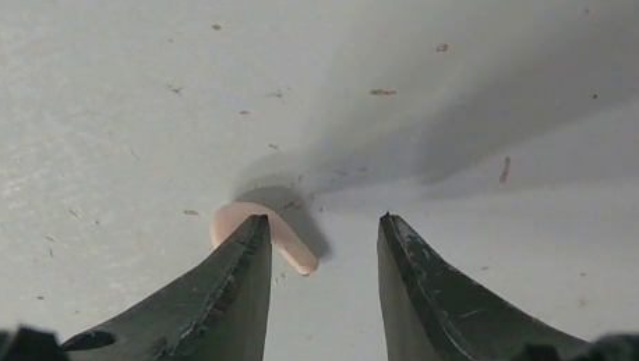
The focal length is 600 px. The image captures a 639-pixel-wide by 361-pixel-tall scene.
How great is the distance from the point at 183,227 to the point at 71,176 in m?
0.033

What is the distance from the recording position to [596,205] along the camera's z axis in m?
0.153

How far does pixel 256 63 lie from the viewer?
0.470 feet

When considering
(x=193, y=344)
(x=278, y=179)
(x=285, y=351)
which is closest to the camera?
(x=193, y=344)

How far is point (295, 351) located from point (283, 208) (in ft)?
0.171

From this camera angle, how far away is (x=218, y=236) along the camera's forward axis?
0.168 meters

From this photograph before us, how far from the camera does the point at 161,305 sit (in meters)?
0.089

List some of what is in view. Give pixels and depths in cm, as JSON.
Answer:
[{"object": "loose cream-white stemmed earbud", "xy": [292, 250], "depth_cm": 16.4}, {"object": "worktop", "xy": [9, 29], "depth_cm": 14.5}]

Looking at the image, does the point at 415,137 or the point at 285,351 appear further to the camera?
the point at 285,351

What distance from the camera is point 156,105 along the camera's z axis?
15.1cm

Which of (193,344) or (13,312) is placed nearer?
(193,344)

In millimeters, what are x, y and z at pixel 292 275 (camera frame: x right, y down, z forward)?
(-8, 27, 174)

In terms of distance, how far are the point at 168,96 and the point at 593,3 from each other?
10.1cm

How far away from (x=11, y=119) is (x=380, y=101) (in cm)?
9.6

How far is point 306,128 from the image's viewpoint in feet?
0.493

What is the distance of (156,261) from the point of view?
17.5 cm

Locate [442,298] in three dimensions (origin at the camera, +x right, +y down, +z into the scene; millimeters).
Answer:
(19, 18, 92)

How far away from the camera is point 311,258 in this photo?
167 mm
